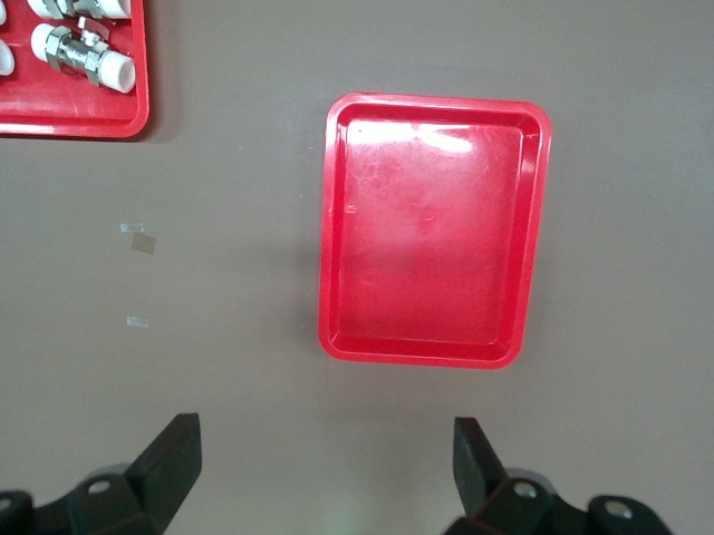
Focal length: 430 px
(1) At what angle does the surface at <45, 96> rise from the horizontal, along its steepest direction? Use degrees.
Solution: 0°
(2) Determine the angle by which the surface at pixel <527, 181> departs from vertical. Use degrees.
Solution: 25°
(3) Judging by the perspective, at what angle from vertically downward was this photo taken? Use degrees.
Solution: 12°
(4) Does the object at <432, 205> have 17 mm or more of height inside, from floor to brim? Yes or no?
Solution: yes
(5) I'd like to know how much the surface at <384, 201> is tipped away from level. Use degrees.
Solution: 0°
